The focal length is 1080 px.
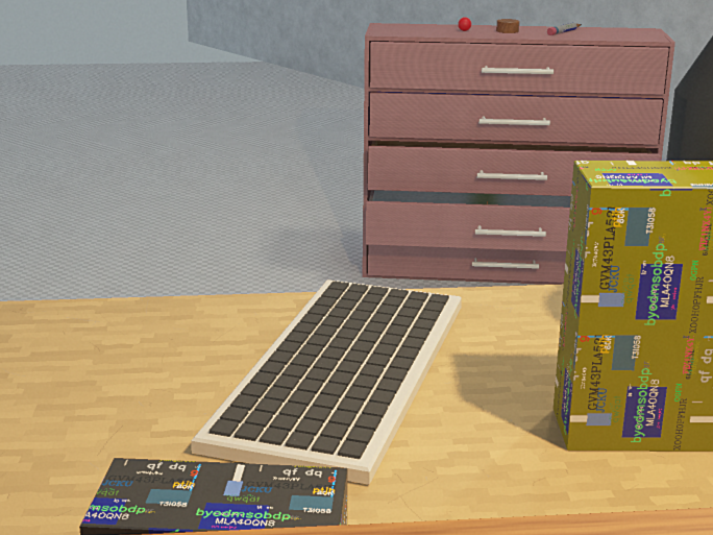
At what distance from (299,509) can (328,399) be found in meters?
0.232

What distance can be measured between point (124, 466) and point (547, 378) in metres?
0.388

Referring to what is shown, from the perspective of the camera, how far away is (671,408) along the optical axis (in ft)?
2.486

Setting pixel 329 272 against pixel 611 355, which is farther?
pixel 329 272

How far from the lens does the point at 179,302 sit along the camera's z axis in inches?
39.51

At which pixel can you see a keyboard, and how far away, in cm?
(334, 381), 82.9 cm

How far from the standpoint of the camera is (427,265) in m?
2.682

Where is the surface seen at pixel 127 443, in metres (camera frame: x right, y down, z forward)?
(-0.164, 0.126, 0.775)

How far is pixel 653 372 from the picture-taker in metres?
0.747

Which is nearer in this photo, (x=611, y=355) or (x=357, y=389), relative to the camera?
(x=611, y=355)

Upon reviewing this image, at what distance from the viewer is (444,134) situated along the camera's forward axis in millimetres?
2553

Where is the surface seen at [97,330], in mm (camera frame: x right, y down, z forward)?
(-227, 55, 949)

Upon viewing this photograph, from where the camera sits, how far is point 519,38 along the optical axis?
2481 millimetres

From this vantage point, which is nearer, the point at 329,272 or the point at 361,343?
the point at 361,343

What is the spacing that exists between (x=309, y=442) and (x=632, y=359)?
229 millimetres

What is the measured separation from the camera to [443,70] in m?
2.497

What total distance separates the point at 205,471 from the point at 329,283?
42.5 centimetres

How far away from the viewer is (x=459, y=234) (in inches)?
100.17
